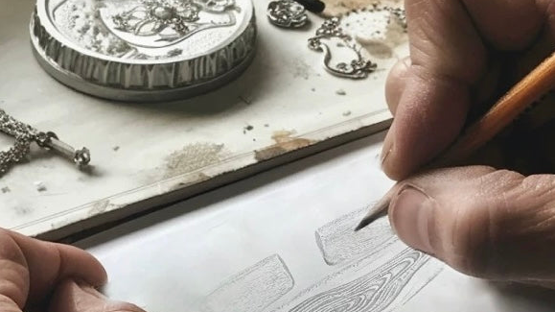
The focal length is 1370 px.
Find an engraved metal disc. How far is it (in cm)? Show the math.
Location: (142, 25)
Edge pixels: (31, 21), (255, 31)
Apparent size = sqrt((255 - 31)^2 + (31 - 21)^2) = 224 px
Actual size ≈ 8.3 cm
Depth = focal length * actual size / apparent size = 1370 * 8.3 / 224 = 50.8 cm
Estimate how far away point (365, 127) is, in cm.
49.9
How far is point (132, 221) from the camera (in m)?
0.464
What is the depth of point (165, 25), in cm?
50.9
